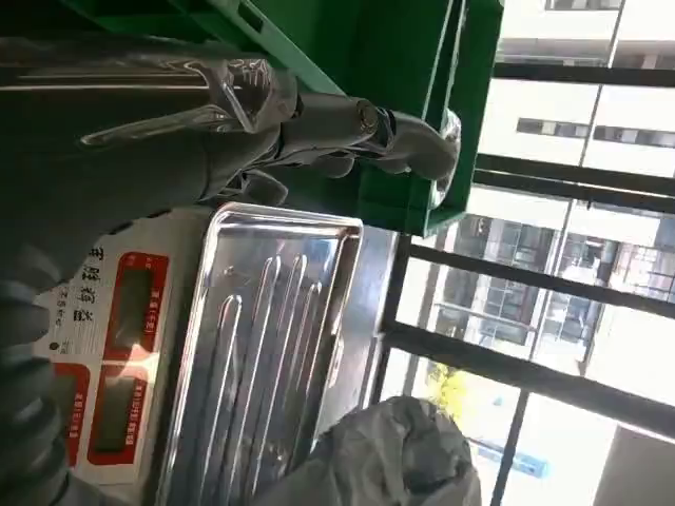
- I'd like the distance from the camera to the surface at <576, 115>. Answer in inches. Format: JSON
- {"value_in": 108.5}
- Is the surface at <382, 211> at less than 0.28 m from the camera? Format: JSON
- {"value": false}
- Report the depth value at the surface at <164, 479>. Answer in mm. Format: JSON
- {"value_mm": 314}
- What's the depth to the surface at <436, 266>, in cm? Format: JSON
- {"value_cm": 299.0}
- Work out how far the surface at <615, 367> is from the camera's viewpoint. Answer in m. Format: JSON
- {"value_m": 2.405}
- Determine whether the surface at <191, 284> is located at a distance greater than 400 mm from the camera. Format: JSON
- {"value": false}
